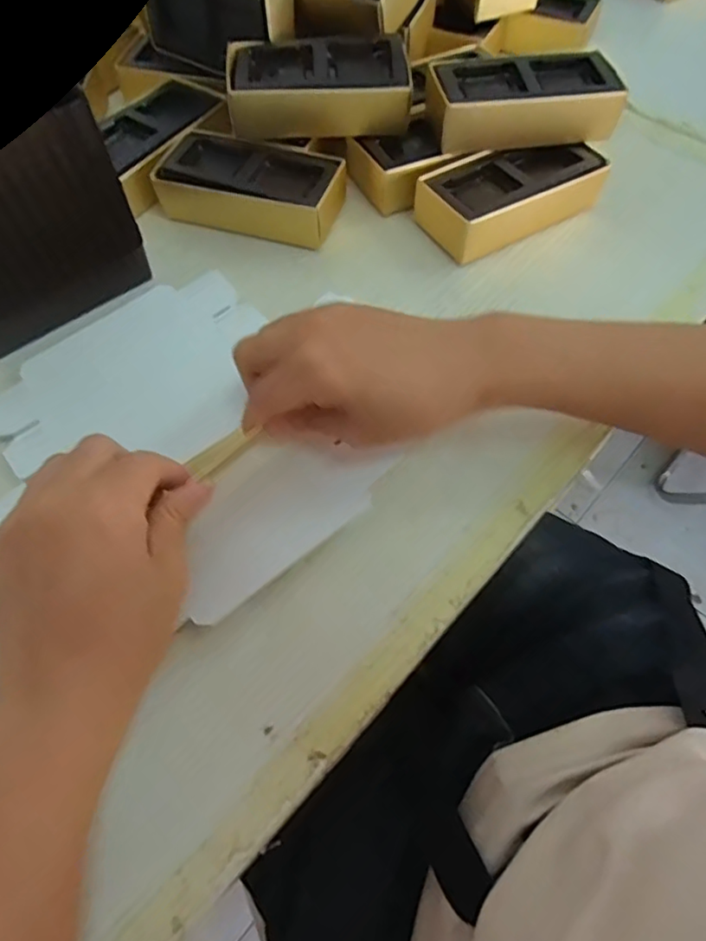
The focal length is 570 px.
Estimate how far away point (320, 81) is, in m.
0.354
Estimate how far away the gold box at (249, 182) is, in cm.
37.4
